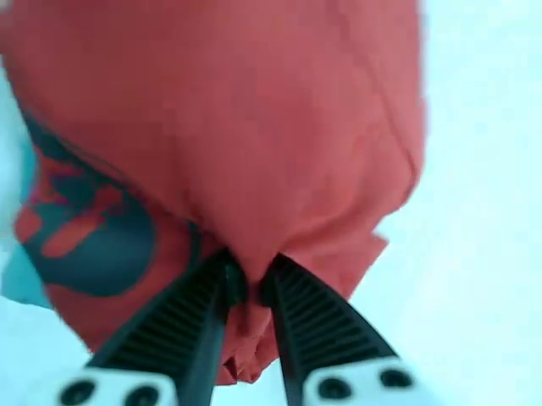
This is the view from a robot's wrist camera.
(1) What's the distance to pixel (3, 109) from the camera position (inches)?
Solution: 7.0 inches
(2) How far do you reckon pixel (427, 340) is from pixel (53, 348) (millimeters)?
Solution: 233 millimeters
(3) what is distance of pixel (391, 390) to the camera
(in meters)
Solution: 0.073 meters
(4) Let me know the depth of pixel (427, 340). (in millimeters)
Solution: 234 millimeters
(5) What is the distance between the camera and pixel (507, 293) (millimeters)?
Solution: 220 millimeters
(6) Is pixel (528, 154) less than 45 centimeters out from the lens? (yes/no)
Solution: Yes
